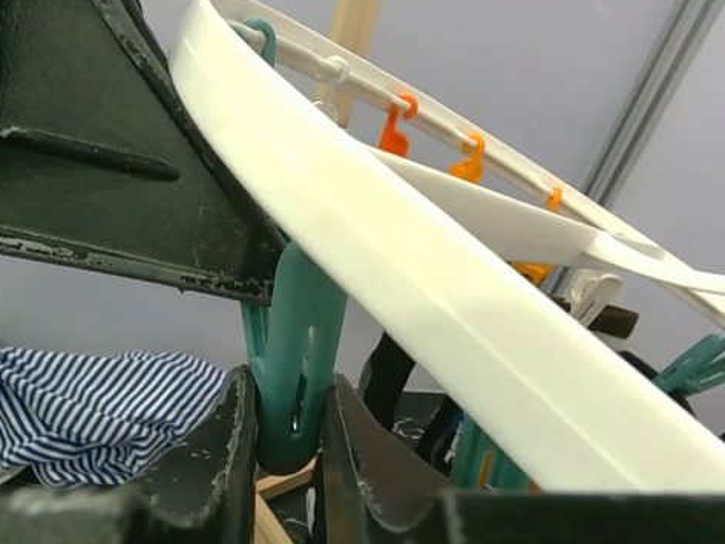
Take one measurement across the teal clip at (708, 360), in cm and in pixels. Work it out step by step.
Actual size ≈ 2.6 cm
Edge pixels: (697, 343), (723, 382)
Apparent size = √((723 − 697)² + (382 − 343)²) = 47 px
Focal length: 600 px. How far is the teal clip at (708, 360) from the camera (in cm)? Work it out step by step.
Depth = focal length × actual size ÷ apparent size = 600 × 2.6 ÷ 47 = 33.2 cm
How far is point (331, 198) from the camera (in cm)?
8.8
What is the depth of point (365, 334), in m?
0.852
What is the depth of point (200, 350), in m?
0.831
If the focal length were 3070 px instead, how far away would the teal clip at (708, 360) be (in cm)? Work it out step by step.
Depth = focal length × actual size ÷ apparent size = 3070 × 2.6 ÷ 47 = 169.8 cm
